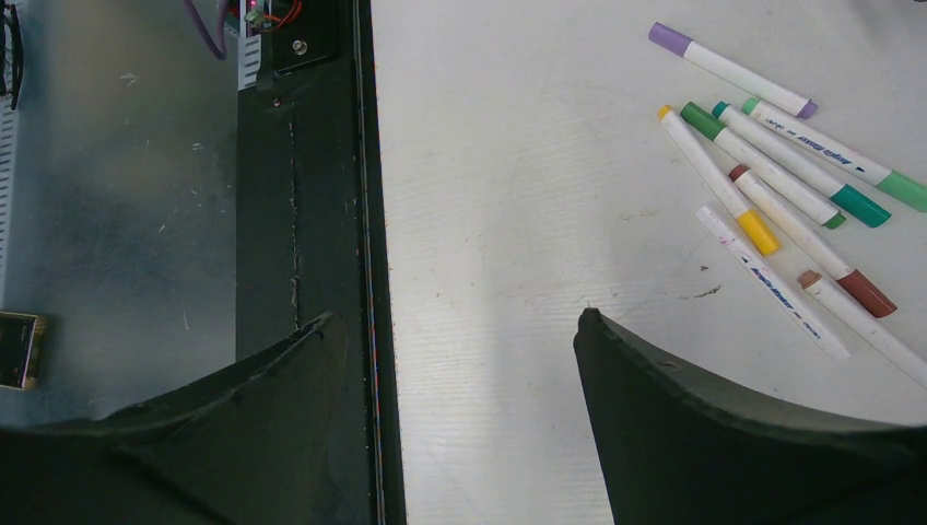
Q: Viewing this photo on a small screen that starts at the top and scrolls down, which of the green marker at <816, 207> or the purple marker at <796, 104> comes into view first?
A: the purple marker
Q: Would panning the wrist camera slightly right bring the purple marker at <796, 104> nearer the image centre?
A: yes
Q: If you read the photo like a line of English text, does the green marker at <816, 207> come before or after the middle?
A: after
